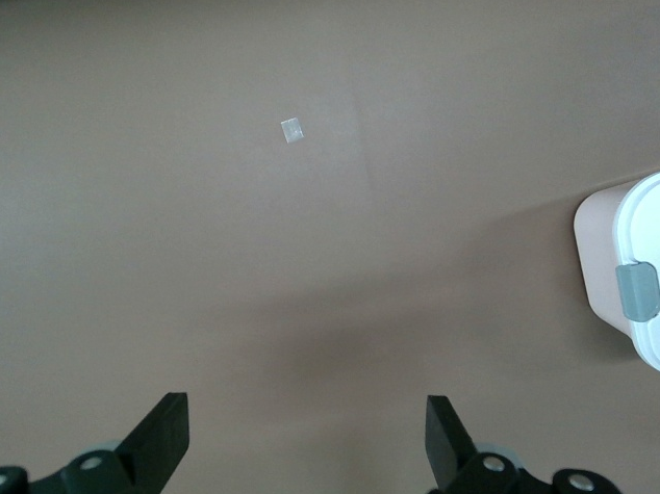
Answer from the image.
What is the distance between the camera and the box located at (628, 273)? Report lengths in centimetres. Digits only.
43.1

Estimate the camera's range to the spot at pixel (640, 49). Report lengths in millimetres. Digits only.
538

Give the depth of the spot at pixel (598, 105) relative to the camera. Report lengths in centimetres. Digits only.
55.0

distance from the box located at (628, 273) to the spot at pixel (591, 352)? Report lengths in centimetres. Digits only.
23.0

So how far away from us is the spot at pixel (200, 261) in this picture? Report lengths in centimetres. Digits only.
59.9

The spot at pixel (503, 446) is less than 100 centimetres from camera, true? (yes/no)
yes

